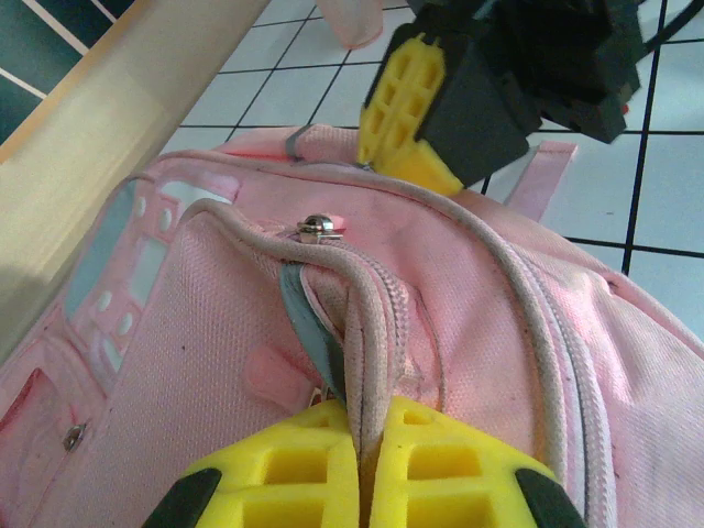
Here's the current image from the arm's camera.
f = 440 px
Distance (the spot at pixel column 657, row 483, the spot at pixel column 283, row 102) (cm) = 48.1
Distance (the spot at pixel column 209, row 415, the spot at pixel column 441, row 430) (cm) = 8.6
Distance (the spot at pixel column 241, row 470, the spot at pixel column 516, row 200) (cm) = 29.8
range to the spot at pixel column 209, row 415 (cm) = 13.6
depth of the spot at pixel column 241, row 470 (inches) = 2.5
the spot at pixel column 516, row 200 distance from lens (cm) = 31.6
